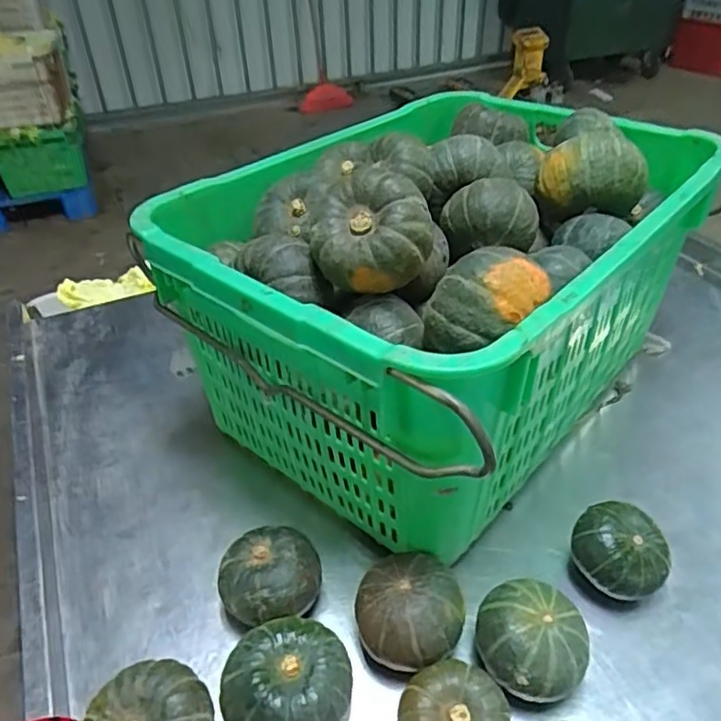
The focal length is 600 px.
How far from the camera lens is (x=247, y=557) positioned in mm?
557

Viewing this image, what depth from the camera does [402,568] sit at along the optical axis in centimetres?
53.4

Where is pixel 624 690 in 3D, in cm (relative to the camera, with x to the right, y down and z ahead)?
(22.5, 28.2, 51.3)

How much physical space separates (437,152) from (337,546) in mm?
462

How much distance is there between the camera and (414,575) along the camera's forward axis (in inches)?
20.77

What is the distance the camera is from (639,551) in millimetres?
553

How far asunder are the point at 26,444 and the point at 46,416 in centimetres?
12.3

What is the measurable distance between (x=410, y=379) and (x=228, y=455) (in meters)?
0.424

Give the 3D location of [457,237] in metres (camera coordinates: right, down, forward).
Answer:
(0.102, -0.130, 0.637)

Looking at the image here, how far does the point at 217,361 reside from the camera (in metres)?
0.657

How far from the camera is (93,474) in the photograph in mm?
735

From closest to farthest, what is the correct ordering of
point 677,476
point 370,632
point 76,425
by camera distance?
point 370,632
point 677,476
point 76,425

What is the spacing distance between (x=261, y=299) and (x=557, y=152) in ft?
1.302

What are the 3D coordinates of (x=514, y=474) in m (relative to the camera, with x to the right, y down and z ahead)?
(0.155, 0.114, 0.605)

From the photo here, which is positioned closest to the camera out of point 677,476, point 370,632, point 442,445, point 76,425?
point 442,445

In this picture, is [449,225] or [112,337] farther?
[112,337]

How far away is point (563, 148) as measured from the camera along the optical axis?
66.4 centimetres

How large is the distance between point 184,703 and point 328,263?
0.359 m

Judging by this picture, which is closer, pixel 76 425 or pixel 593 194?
pixel 593 194

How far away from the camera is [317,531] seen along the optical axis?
0.656 metres

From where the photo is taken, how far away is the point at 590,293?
48.3 cm

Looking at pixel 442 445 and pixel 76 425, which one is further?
pixel 76 425

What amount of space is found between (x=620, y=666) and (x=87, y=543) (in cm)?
54.9
